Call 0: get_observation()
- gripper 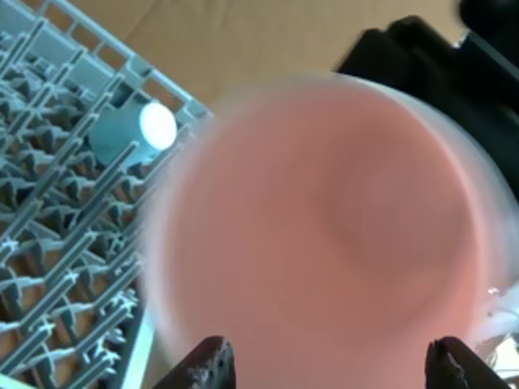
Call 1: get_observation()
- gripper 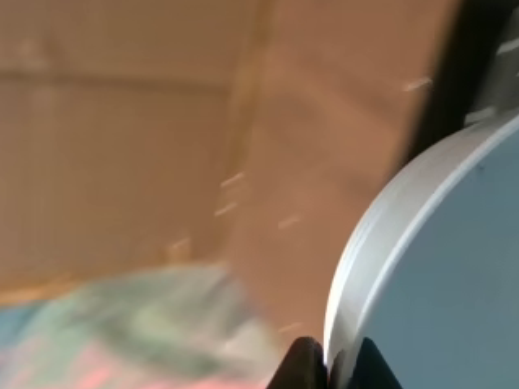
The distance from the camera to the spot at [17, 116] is 44.0 centimeters.
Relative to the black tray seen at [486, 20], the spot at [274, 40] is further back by 22.4 centimeters.
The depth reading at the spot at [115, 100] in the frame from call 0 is 75.8 centimeters.
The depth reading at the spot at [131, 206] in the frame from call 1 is 52.8 centimeters.
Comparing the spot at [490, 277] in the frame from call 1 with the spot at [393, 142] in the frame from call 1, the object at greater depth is the spot at [393, 142] in the frame from call 1.
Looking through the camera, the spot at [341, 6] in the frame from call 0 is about 84.1 centimeters away.
